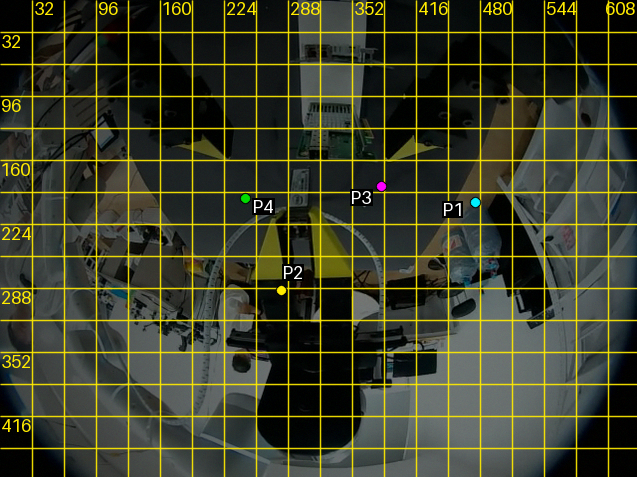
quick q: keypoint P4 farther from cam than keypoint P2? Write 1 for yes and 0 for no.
1
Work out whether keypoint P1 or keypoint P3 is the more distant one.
Farther: keypoint P1
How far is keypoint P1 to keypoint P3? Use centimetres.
Approximately 144.9 centimetres.
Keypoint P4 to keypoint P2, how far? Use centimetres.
approx 30.0 centimetres
